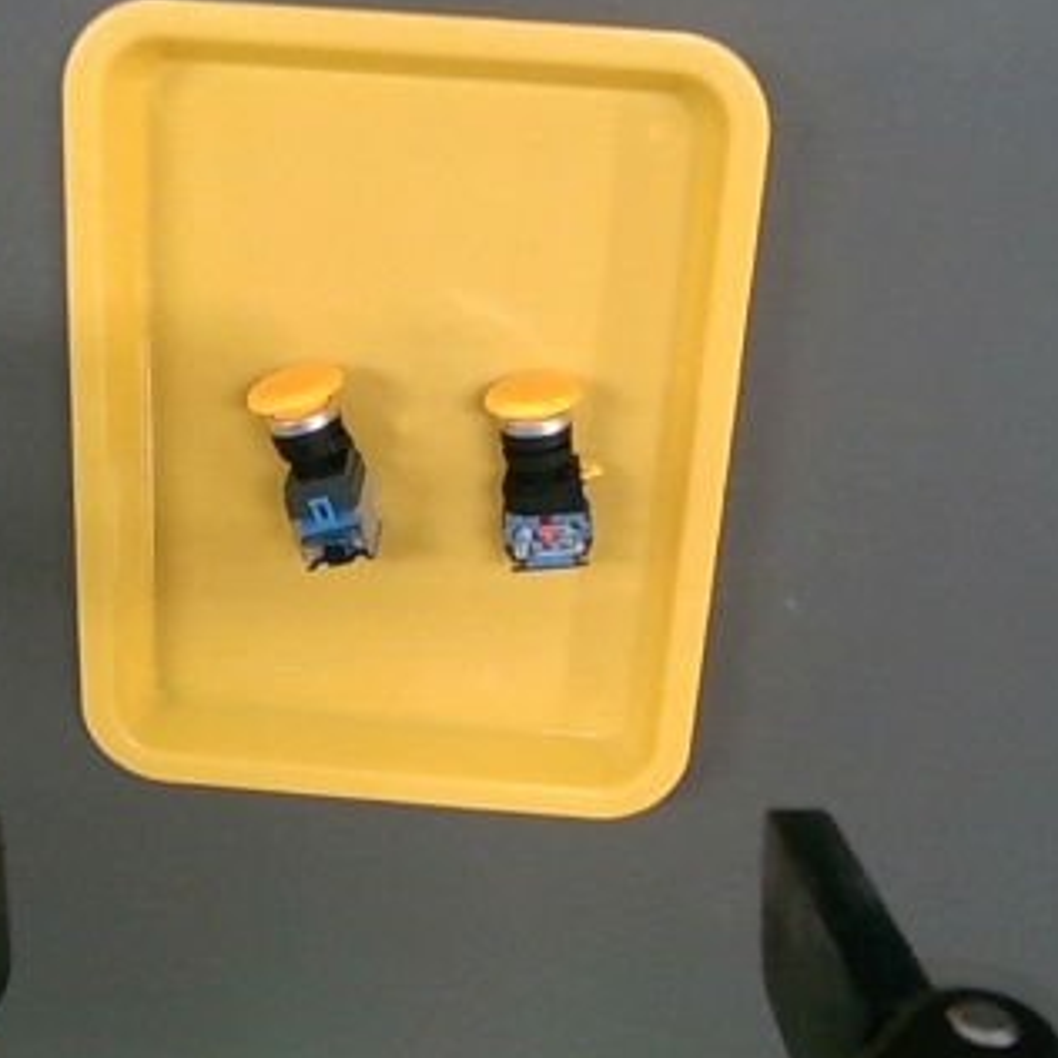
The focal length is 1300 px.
<question>Can you tell whether the yellow tray at 423,202 is broader than 600 millimetres?</question>
<answer>no</answer>
<question>distance the yellow button at 296,393 and the yellow tray at 423,202
I need it in millimeters.</question>
<answer>93 millimetres</answer>
